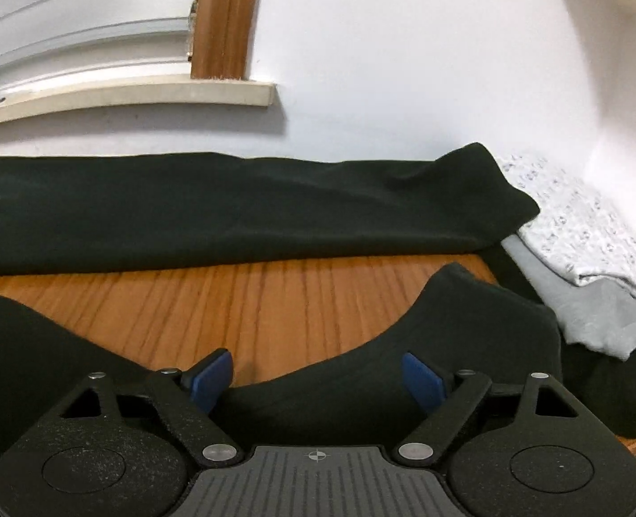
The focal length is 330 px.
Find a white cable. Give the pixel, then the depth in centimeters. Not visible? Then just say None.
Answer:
None
